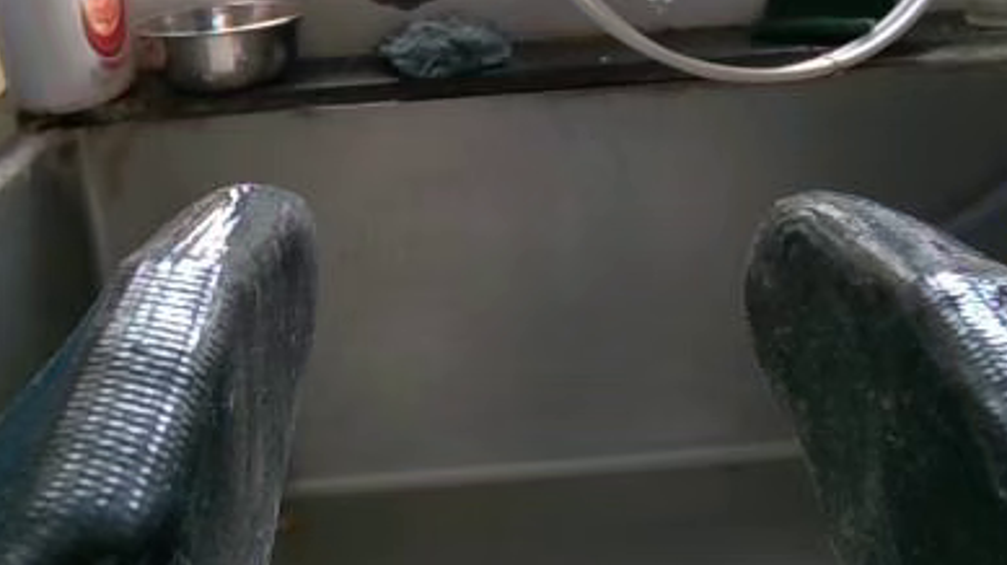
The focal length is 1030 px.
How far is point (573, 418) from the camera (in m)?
0.572
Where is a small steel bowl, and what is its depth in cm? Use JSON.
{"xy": [229, 47], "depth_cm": 51.7}
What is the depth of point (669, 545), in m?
0.525
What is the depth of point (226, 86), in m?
0.525
